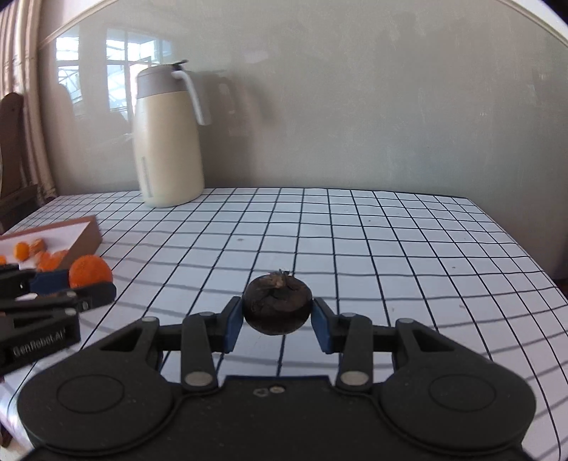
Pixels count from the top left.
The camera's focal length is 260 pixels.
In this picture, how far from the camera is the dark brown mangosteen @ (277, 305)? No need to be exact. approximately 13 cm
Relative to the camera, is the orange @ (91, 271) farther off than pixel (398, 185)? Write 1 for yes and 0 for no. 0
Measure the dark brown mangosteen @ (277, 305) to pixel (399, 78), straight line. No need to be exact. approximately 54 cm
